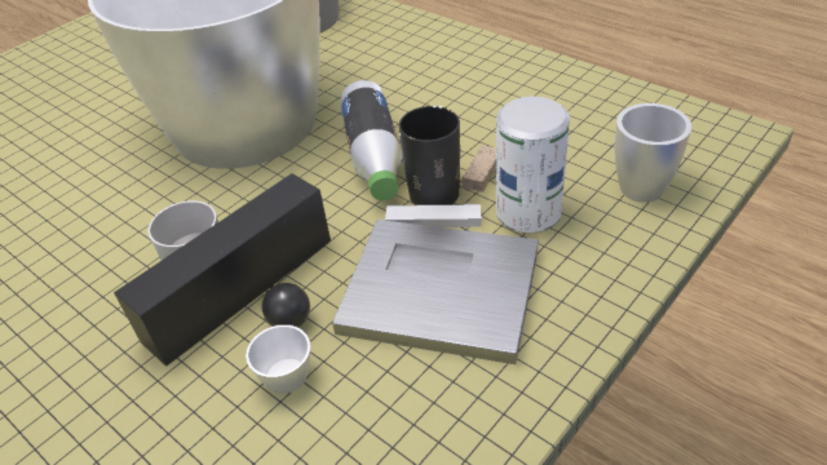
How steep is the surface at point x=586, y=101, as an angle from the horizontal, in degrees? 0°.
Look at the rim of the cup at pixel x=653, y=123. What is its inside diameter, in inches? 2.4 in.
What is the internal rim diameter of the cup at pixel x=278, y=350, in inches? 1.9 in.
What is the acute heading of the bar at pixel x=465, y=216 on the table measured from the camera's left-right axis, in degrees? 4°.
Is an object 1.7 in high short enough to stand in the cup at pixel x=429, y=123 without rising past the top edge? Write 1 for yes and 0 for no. 1
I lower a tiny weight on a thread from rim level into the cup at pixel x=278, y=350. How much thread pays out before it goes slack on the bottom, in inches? 1.4 in.
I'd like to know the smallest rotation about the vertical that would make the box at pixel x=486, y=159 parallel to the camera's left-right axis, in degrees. 66°.
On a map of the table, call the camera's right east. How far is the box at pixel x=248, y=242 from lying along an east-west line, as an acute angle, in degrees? 48°.
